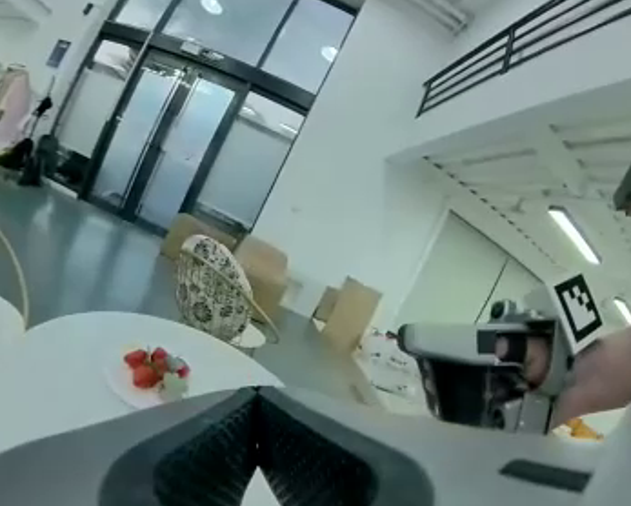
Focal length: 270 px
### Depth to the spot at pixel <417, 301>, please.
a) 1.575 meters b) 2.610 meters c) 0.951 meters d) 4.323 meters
d) 4.323 meters

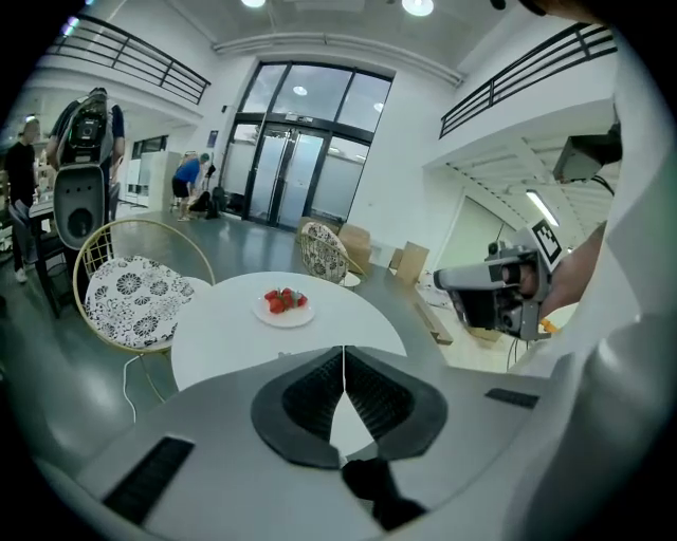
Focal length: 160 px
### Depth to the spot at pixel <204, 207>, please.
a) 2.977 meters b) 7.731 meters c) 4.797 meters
a) 2.977 meters

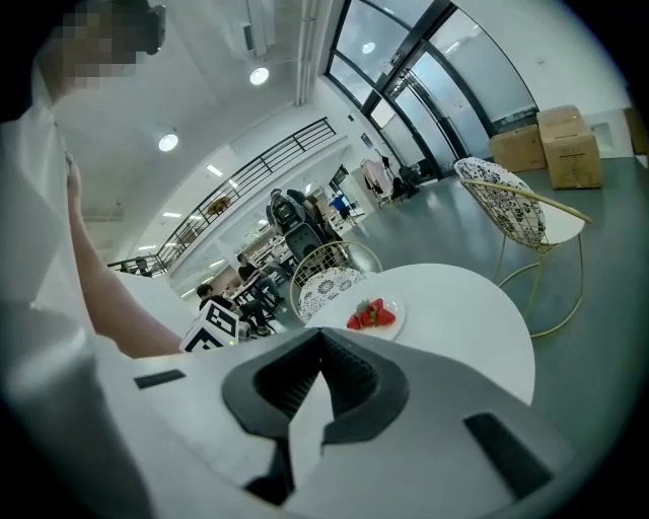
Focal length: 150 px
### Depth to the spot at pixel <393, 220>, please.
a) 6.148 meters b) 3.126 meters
b) 3.126 meters

